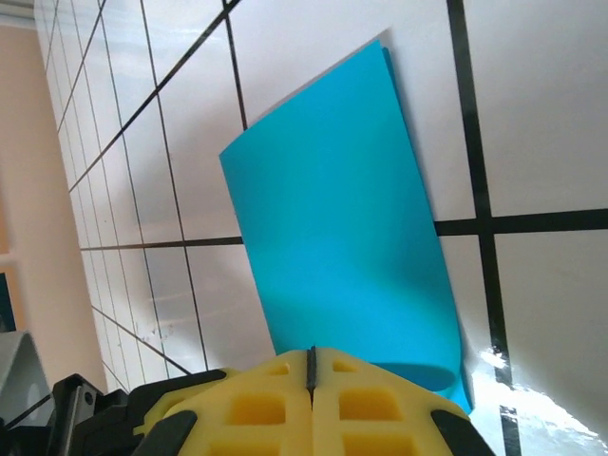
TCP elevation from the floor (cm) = 4
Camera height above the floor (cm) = 9
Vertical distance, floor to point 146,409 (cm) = 6
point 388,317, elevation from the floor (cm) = 0
